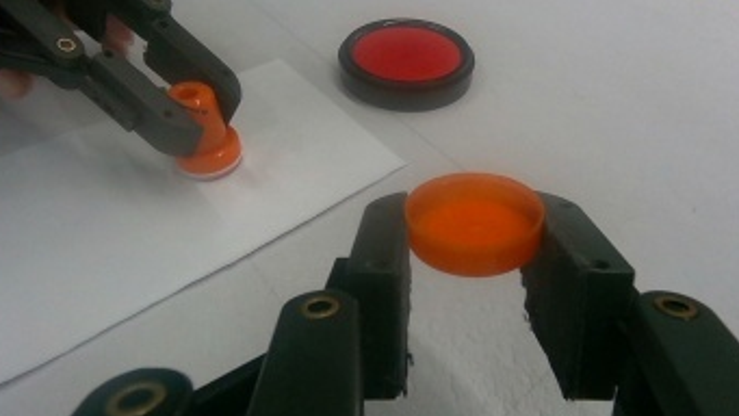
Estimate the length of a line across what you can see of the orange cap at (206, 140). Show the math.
Physical size ≈ 3.6 cm
Edge pixels: (201, 83), (210, 178)
Size in pixels = √((210 - 201)² + (178 - 83)²) = 95 px
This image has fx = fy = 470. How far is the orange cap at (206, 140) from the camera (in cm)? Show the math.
Depth = focal length · physical size / size in pixels = 470 · 3.6 / 95 = 17.8 cm
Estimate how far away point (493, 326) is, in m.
0.152
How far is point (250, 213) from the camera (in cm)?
17.7
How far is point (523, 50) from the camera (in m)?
0.271
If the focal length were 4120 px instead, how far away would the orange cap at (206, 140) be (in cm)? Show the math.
Depth = focal length · physical size / size in pixels = 4120 · 3.6 / 95 = 156.1 cm
